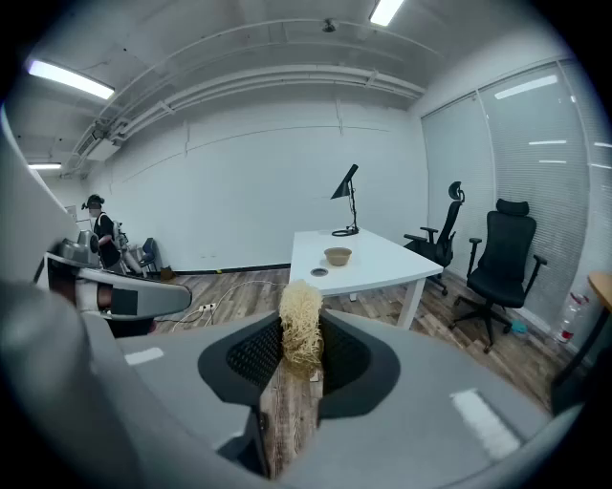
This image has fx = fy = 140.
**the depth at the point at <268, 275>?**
211.1 centimeters

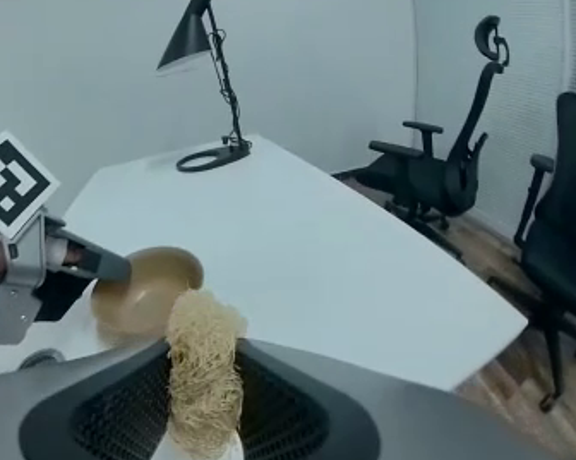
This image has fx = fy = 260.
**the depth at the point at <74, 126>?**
118.7 centimeters

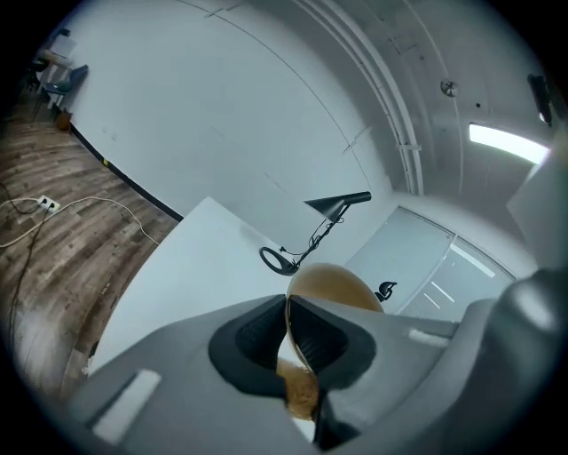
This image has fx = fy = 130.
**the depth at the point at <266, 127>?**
117.5 centimeters

